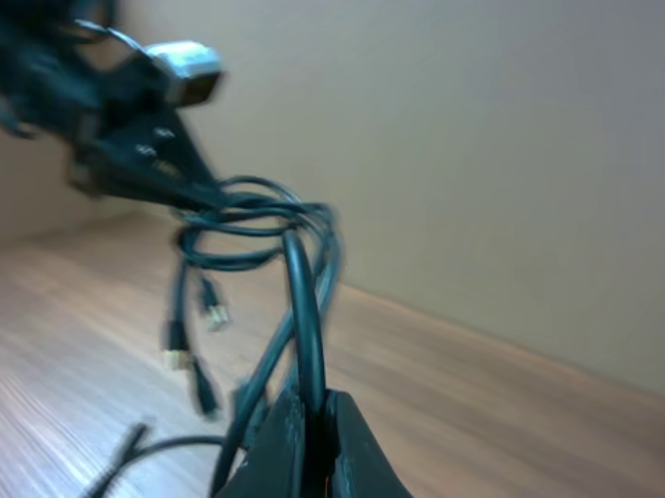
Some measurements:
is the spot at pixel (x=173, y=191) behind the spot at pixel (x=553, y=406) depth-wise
no
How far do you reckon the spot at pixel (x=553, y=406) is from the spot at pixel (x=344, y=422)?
24.1 inches
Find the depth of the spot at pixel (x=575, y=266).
25.1 inches
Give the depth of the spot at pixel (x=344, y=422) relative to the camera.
3.1 inches
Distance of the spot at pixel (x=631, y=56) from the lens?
21.2 inches
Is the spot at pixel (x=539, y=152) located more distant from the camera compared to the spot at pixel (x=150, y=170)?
yes
